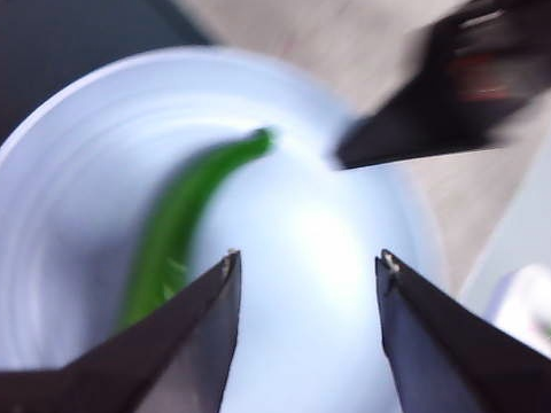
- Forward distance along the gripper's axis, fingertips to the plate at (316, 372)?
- roughly 3.9 in
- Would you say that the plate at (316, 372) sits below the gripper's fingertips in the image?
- yes
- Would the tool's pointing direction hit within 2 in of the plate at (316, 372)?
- no
